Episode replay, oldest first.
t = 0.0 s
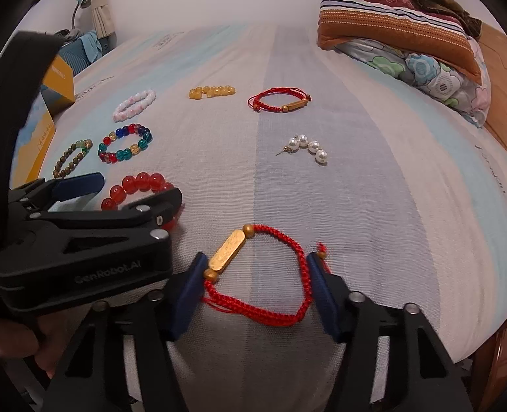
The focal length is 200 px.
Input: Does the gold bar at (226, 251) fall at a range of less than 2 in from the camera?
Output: Nope.
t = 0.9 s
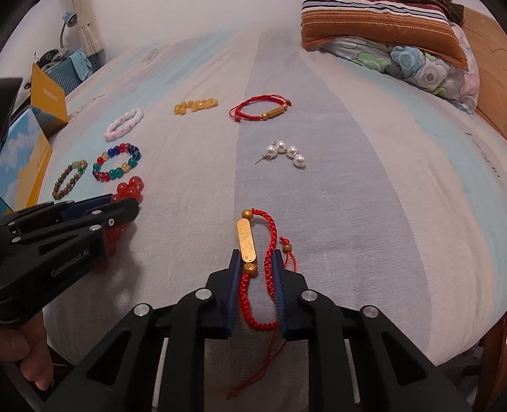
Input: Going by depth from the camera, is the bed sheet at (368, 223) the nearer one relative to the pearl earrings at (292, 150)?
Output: Yep.
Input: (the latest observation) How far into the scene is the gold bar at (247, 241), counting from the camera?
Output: 4.8 in.
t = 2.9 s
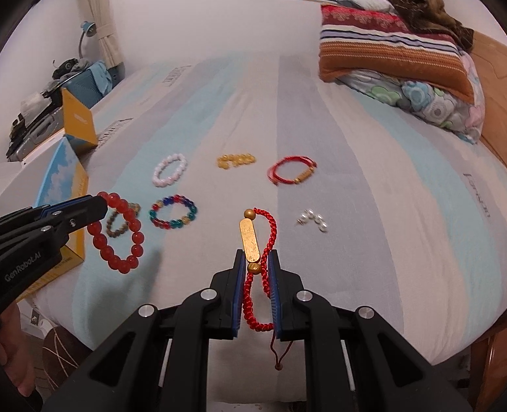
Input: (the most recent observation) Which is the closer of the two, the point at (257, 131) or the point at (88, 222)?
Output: The point at (88, 222).
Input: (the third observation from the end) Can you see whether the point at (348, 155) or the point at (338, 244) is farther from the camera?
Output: The point at (348, 155).
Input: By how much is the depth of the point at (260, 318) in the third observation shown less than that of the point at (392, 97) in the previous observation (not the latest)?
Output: 5.1 in.
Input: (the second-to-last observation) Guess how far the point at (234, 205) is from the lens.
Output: 5.9 in.
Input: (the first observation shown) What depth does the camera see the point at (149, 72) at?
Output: 14.2 in.
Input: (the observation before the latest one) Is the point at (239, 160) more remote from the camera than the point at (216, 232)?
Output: Yep.
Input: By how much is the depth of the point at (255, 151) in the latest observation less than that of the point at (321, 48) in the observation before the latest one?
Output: 9.5 in.
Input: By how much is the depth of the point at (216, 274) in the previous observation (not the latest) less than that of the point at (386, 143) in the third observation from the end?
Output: 3.6 in.
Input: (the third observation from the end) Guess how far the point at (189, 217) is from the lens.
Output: 5.1 in.
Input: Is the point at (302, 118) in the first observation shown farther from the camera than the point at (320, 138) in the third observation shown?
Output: Nope.
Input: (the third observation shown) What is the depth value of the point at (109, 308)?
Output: 7.0 in.
